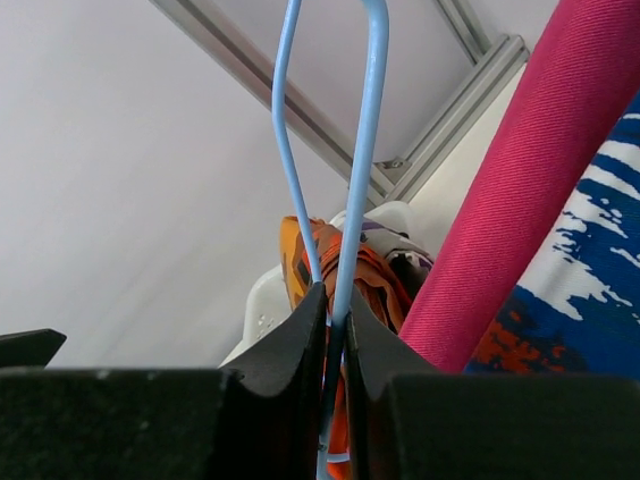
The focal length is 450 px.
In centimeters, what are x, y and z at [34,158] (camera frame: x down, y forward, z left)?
(-9.3, 51.3, 32.3)

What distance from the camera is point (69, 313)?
623 mm

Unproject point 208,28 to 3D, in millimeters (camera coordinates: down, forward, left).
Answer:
(-212, 447, 112)

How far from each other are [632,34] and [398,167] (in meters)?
0.461

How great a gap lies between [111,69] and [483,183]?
46.1cm

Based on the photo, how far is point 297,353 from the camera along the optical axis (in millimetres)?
87

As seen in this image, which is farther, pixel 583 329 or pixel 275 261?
pixel 275 261

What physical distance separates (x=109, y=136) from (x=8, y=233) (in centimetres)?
16.9

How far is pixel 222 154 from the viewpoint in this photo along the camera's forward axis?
59.5 cm

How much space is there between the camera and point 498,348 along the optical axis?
15.3cm

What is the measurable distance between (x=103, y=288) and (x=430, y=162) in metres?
0.494

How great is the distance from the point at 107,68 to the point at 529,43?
1.792ft

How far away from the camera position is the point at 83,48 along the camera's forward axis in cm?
47.7

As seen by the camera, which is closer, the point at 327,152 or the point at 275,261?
the point at 327,152

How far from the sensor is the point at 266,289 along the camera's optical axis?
0.603 m

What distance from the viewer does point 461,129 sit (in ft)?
2.076

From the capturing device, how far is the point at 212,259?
0.669 metres

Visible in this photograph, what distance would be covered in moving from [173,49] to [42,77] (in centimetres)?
13.8

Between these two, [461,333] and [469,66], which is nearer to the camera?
[461,333]

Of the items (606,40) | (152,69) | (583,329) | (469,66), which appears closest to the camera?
(583,329)

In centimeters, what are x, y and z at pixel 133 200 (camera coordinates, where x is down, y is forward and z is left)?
(-5.1, 58.0, 24.0)

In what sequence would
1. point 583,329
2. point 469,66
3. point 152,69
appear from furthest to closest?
point 469,66, point 152,69, point 583,329

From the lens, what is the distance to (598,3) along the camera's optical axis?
16.8 cm
